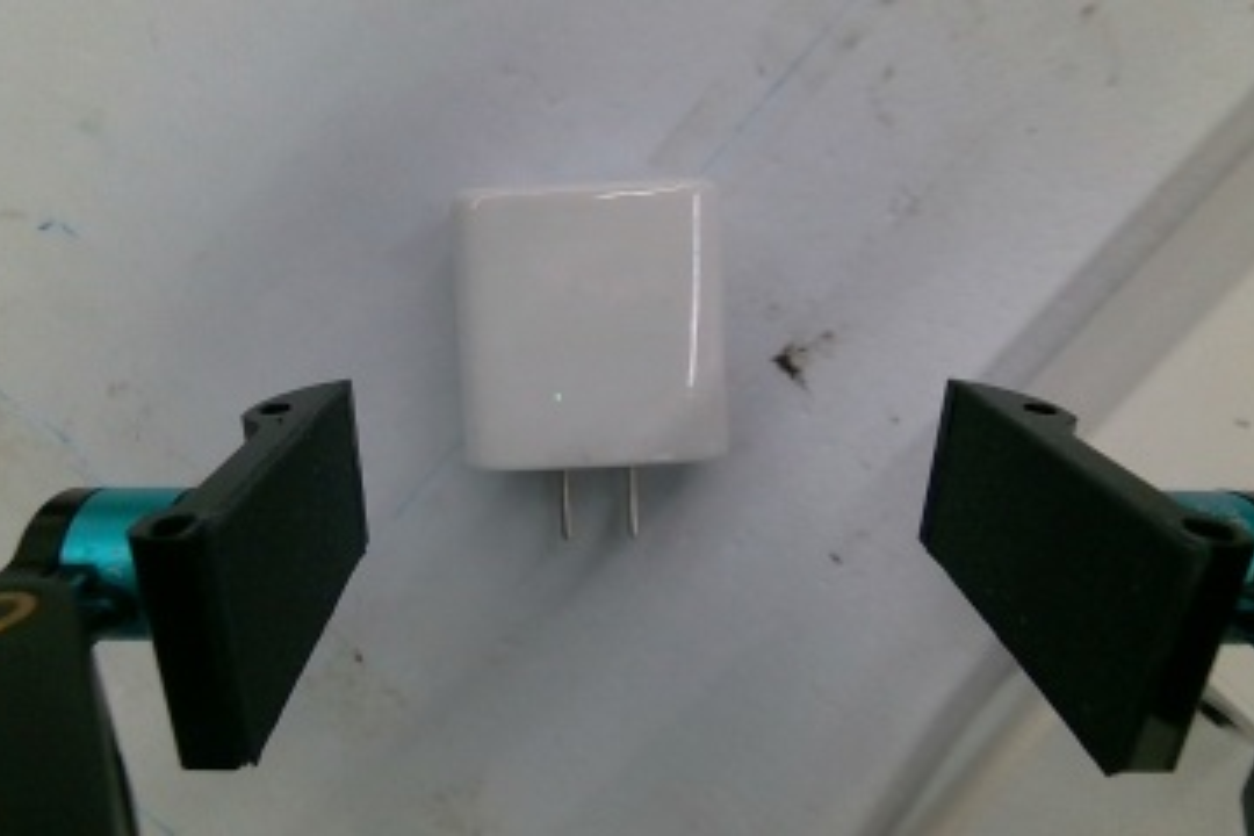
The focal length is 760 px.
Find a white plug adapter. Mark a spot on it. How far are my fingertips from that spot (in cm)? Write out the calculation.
Where the fingertips would meet: pixel (646, 431), depth ≈ 11.2 cm
White plug adapter: pixel (590, 269), depth ≈ 12.5 cm
Forward = object depth - fingertip depth = 12.5 - 11.2 = 1.3 cm
Right of the fingertips ≈ -0.8 cm
Down from the fingertips ≈ -2.6 cm
Straight-line distance = sqrt(forward^2 + right^2 + down^2) = sqrt(1.3^2 + (-0.8)^2 + (-2.6)^2) = 3.0 cm
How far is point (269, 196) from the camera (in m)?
0.152
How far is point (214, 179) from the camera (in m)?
0.152
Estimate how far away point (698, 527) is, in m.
0.159
